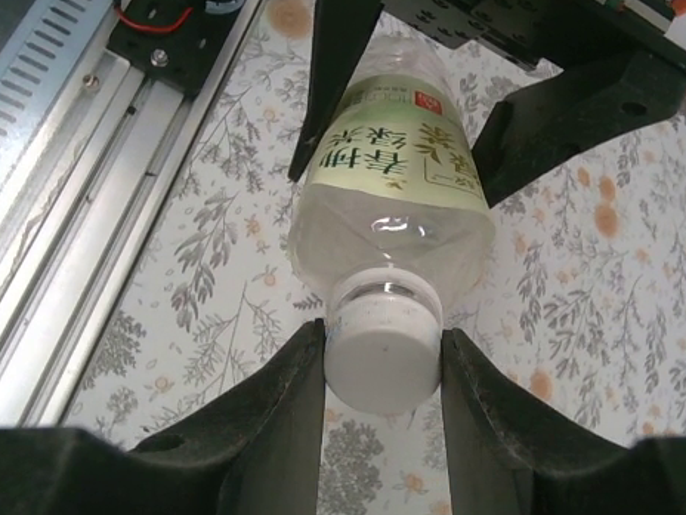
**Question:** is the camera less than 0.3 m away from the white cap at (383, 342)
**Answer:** yes

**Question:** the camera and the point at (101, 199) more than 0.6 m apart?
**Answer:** no

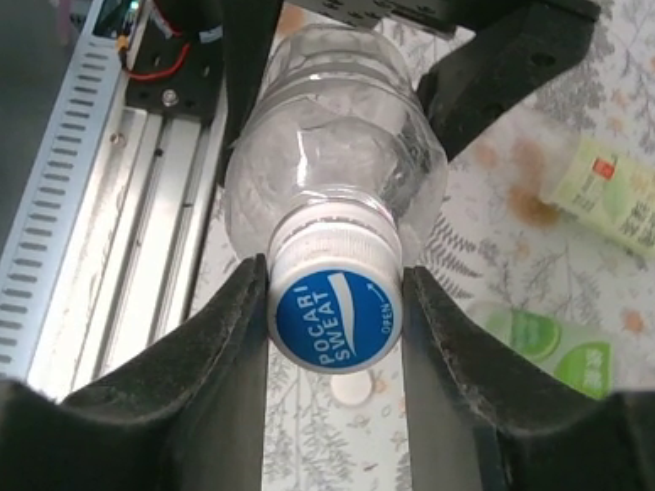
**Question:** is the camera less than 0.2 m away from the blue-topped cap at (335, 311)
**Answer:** yes

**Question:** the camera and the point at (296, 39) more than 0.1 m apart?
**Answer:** yes

